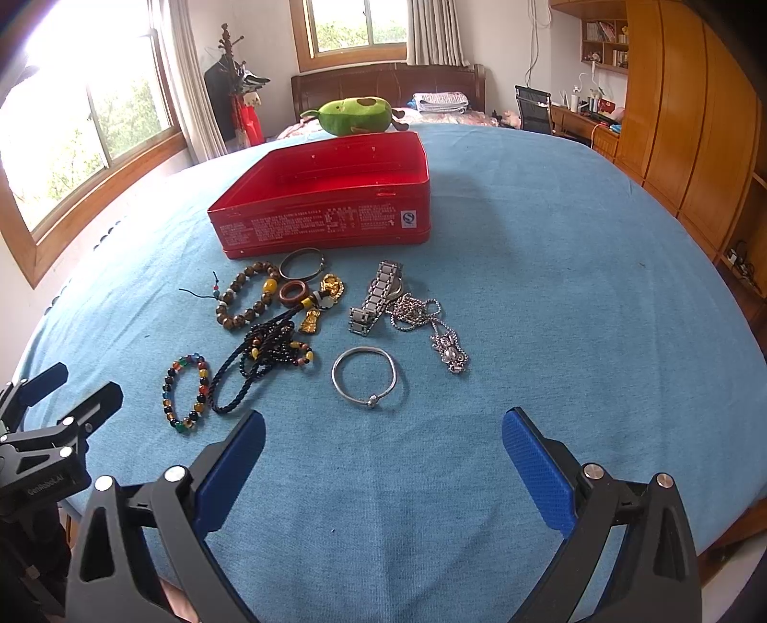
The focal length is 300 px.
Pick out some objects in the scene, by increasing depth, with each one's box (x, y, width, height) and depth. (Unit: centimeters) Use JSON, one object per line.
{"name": "colorful bead bracelet", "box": [162, 352, 47, 80], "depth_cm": 18.7}
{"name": "black cord necklace", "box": [208, 292, 119, 123], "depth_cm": 22.0}
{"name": "silver chain necklace", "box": [385, 293, 84, 81], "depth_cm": 23.9}
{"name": "colorful bead bracelet", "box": [213, 261, 67, 69], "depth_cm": 24.5}
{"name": "silver metal watch", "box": [349, 261, 54, 75], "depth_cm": 24.9}
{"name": "red metal box", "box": [208, 131, 222, 128], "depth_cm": 25.3}
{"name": "brown ring", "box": [278, 280, 32, 28], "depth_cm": 25.4}
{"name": "gold pendant", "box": [299, 274, 46, 60], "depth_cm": 26.6}
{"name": "green plush toy", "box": [301, 97, 108, 40], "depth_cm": 56.9}
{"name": "black chair", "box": [515, 85, 76, 62], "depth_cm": 151.4}

